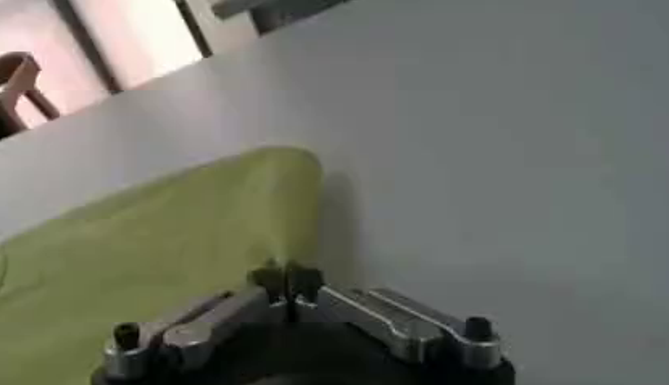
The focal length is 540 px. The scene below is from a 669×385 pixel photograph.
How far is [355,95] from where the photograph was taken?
0.38 meters

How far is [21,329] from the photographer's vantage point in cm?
29.3

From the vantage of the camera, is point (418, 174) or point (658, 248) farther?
point (418, 174)

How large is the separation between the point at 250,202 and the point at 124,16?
1712mm

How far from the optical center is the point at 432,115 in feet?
1.06

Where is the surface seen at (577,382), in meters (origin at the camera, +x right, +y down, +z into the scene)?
(0.072, 0.057, 0.171)

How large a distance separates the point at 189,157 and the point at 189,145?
0.067 feet

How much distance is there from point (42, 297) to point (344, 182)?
0.645ft

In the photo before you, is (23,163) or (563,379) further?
(23,163)

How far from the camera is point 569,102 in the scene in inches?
11.14

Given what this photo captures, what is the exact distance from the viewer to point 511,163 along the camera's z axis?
261 mm

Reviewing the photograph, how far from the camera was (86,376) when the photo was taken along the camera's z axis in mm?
243

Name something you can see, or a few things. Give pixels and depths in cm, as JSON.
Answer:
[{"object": "T-shirt", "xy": [107, 295], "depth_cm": 28.8}]

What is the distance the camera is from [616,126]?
0.26 meters

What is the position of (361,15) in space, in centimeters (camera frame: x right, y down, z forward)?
(2.5, -17.0, 50.9)

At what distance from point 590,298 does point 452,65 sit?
0.21 m

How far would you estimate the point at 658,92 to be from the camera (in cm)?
26.5

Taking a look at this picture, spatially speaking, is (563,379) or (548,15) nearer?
(563,379)
